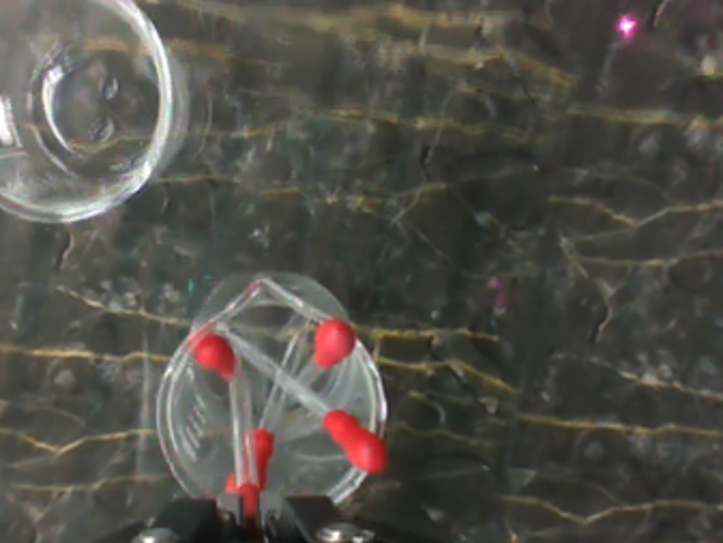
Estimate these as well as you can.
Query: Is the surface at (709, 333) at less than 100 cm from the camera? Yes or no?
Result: Yes.
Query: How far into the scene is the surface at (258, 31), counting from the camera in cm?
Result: 43.2 cm.
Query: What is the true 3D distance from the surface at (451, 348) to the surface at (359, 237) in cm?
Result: 6.9 cm.
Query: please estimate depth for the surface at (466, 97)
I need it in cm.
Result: 44.5 cm.
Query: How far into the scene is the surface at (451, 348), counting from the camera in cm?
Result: 46.3 cm.
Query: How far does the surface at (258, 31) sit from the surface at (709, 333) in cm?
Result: 25.1 cm.
